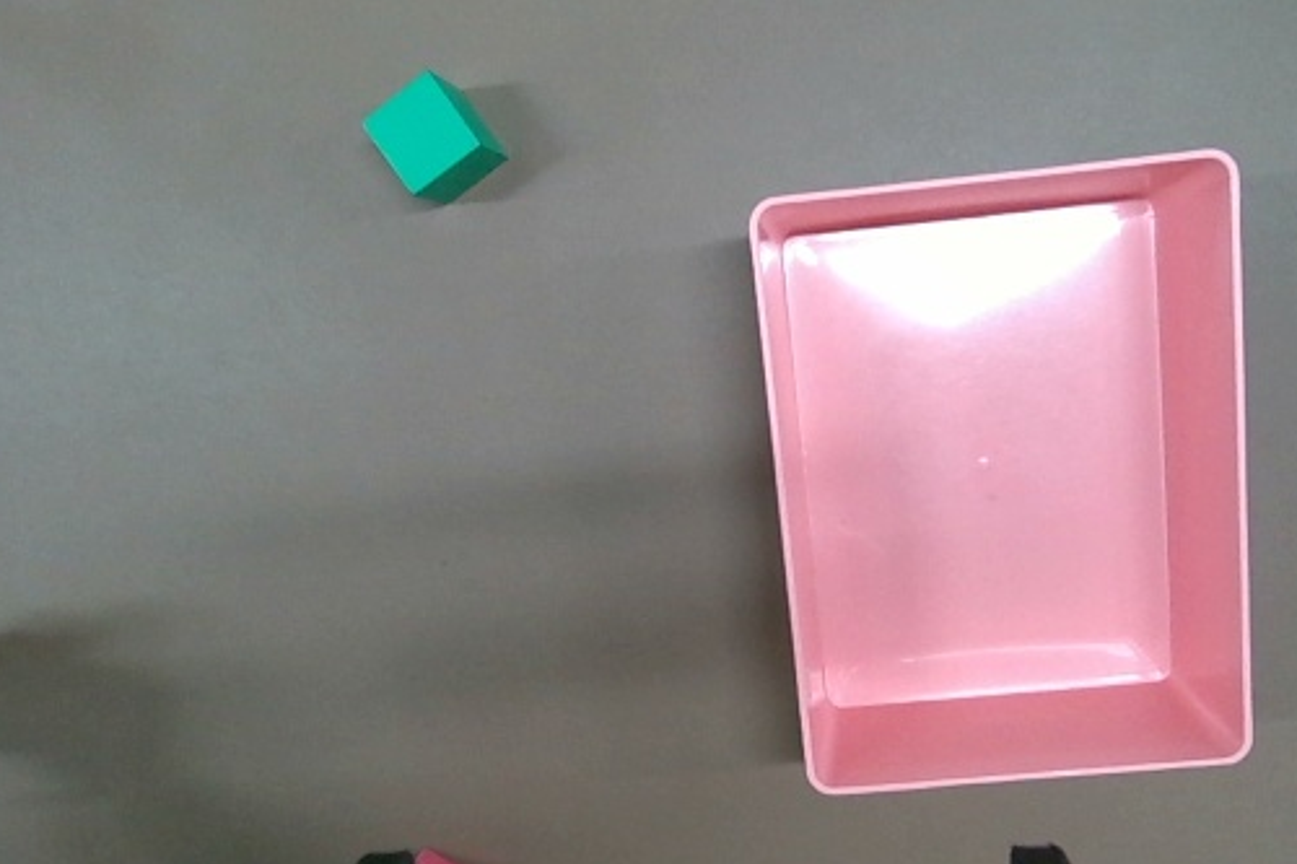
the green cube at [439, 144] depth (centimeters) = 54.9
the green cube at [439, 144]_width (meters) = 0.055
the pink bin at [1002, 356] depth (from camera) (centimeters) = 60.4
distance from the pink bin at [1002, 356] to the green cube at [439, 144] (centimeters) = 34.4
